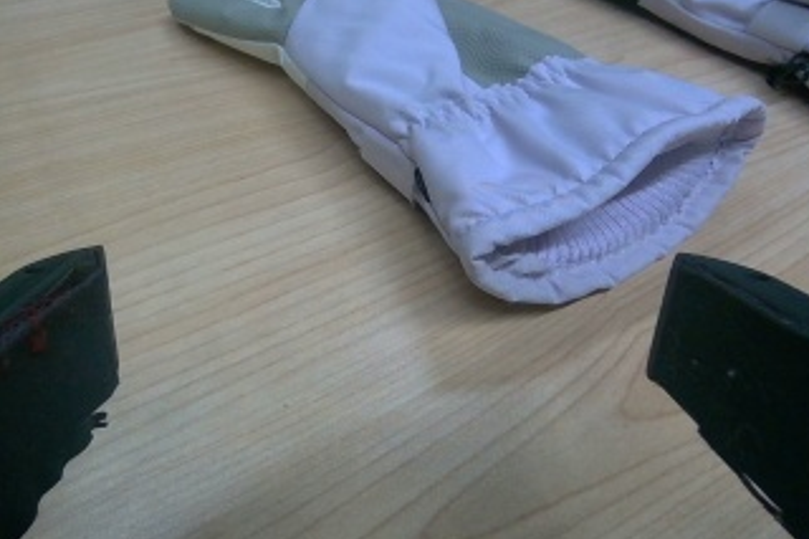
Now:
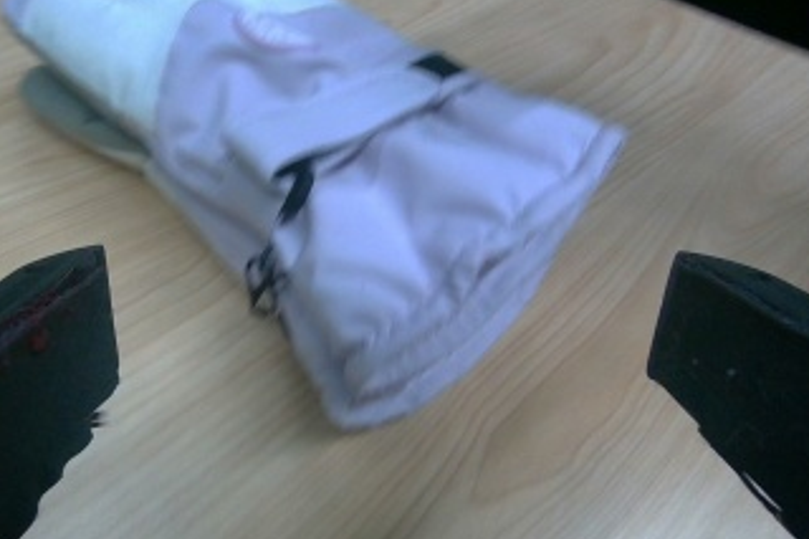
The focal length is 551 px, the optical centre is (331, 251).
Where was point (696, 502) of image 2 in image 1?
out of view
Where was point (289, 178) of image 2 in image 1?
moved
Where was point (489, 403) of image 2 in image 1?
[644, 321]
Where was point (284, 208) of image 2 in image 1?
moved
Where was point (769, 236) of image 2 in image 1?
out of view
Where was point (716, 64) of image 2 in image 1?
out of view
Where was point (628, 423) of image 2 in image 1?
out of view
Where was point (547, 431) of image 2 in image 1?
hidden
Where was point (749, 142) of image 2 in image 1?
out of view
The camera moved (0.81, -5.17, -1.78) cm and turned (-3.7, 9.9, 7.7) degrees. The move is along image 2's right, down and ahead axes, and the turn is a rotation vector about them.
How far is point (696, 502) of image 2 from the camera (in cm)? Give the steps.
Match in image 1: out of view, so can't triangulate
Estimated depth ≈ 16.5 cm
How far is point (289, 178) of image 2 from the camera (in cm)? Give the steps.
Match in image 1: it moved, so can't triangulate
Estimated depth ≈ 15.1 cm
